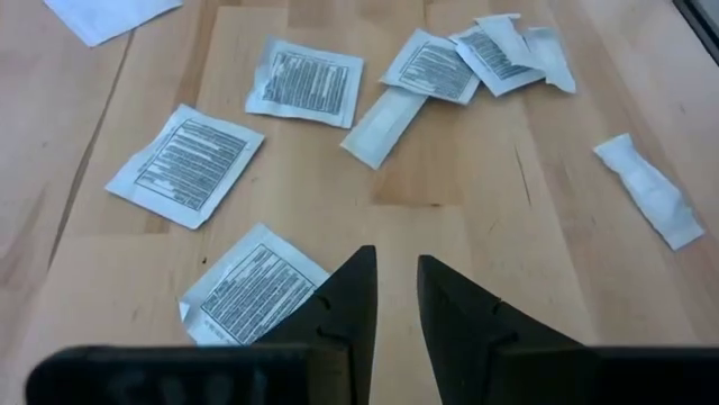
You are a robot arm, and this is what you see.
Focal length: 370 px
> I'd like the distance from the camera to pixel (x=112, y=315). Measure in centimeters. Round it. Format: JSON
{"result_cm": 14}
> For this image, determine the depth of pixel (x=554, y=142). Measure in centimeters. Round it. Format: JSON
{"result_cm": 19}
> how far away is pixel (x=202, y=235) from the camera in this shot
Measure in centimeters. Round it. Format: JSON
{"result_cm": 15}
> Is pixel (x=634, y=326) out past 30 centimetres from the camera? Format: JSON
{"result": false}
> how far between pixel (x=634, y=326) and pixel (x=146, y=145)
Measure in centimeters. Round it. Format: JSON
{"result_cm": 23}
